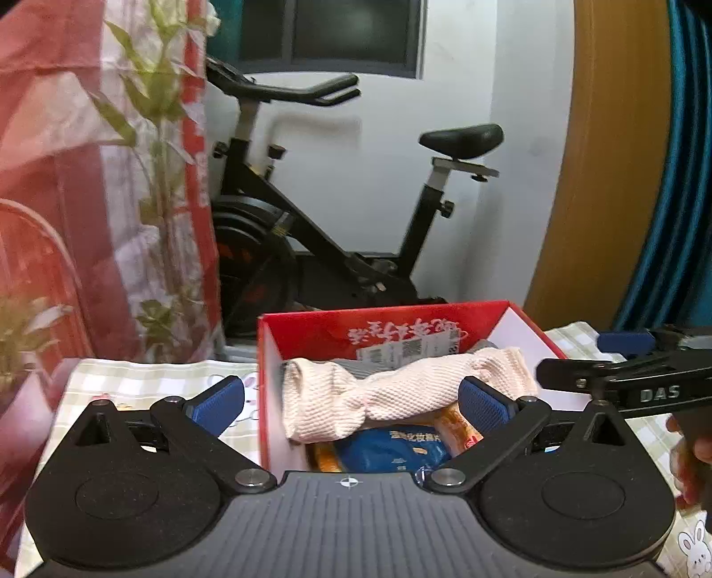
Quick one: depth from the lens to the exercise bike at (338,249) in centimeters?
101.6
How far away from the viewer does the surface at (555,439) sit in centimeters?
7.9
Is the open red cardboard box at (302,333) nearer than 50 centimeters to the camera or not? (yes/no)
yes
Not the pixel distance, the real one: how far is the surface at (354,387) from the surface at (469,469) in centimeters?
24.4
